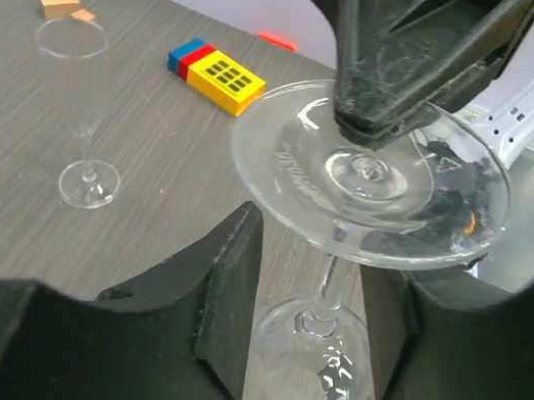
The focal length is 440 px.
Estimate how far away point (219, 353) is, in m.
0.081
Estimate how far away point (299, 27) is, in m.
0.797
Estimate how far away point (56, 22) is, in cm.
36.8
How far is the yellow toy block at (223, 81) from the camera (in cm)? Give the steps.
Physical size ≈ 7.2 cm
Opposite edges: (211, 100), (237, 63)
Apparent size = √((237 - 211)² + (100 - 63)²) = 45 px
Depth = focal length × physical size / apparent size = 440 × 7.2 / 45 = 70.4 cm
